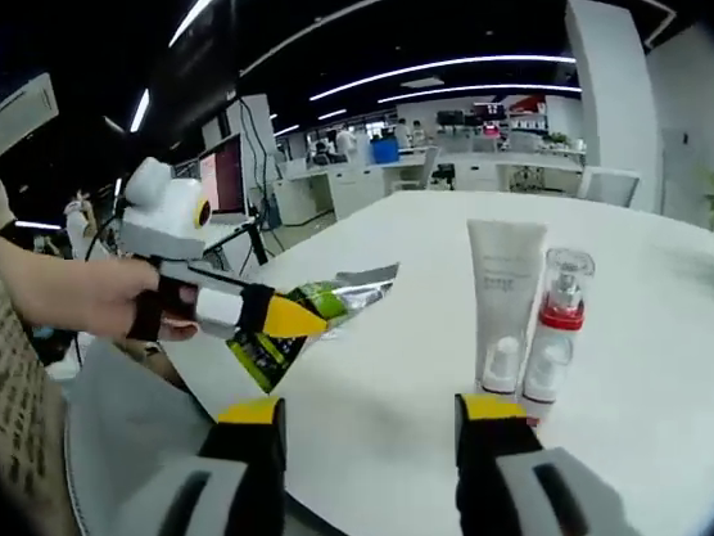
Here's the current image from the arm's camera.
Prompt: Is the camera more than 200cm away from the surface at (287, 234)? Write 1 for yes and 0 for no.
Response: 1

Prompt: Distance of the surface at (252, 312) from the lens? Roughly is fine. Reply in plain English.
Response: It's roughly 18cm from the lens.

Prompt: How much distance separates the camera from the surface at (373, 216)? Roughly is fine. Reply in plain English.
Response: That's 95cm.

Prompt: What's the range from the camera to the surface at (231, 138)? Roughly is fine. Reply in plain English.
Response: 62cm or so.

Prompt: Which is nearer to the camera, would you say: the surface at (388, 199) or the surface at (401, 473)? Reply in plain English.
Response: the surface at (401, 473)

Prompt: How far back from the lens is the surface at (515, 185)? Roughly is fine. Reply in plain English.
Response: Approximately 374cm.

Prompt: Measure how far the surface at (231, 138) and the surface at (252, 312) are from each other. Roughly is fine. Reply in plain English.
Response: About 65cm.

